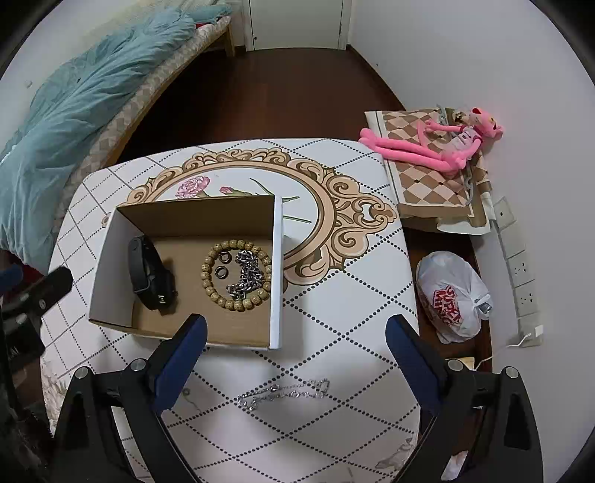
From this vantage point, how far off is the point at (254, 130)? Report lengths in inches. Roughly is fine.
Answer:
approx. 37 inches
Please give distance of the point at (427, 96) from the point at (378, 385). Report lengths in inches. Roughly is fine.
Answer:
approx. 44 inches
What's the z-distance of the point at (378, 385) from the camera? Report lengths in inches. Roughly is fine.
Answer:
approx. 7 inches
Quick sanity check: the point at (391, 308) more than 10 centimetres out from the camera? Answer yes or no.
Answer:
yes
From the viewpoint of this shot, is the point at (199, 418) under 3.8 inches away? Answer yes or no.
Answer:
no
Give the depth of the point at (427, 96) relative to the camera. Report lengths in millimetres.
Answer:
approx. 716 millimetres
